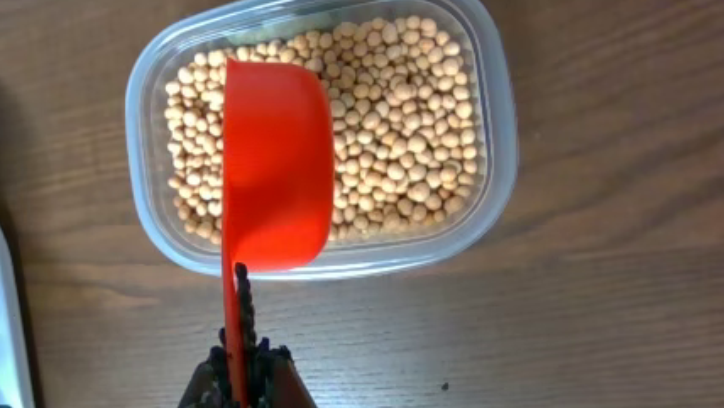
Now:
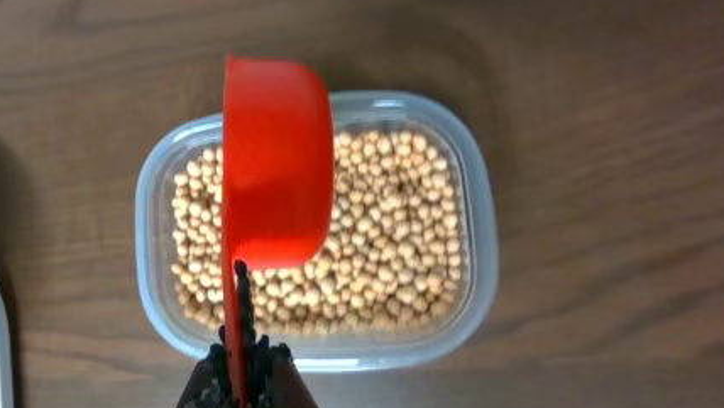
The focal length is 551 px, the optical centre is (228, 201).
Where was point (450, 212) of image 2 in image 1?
[464, 101]
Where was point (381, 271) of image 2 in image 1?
[391, 170]
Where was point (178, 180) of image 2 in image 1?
[169, 89]
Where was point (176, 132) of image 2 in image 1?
[163, 35]
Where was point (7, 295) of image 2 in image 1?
[8, 229]
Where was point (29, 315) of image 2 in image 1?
[32, 248]
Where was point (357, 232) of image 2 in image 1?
[364, 130]
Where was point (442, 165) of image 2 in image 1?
[454, 49]
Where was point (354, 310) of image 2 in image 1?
[363, 213]
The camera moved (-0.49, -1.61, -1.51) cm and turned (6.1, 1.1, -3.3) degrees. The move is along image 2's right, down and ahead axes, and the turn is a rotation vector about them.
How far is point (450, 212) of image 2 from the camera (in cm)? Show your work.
In image 1: (464, 101)
Lens distortion: small
Corrected for the turn = (464, 101) rotated by (-6.1, -1.1, 3.3) degrees = (452, 174)
Parallax in y = 174 − 212 = -38 px
Pixels from centre = 174 − 201 = -27 px
Depth = (focal length × move down − pixels from centre × move ahead) ÷ parallax = (551 × (-1.61) − (-27) × (-1.51)) ÷ (-38) = (-887.11 − 40.77) ÷ (-38) = -927.88 ÷ (-38) = 24.4 cm
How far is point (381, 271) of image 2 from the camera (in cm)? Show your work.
In image 1: (391, 170)
Lens distortion: small
Corrected for the turn = (391, 170) rotated by (-6.1, -1.1, 3.3) degrees = (379, 238)
Parallax in y = 238 − 271 = -33 px
Pixels from centre = 238 − 201 = 37 px
Depth = (focal length × move down − pixels from centre × move ahead) ÷ parallax = (551 × (-1.61) − 37 × (-1.51)) ÷ (-33) = (-887.11 − (-55.87)) ÷ (-33) = -831.24 ÷ (-33) = 25.2 cm
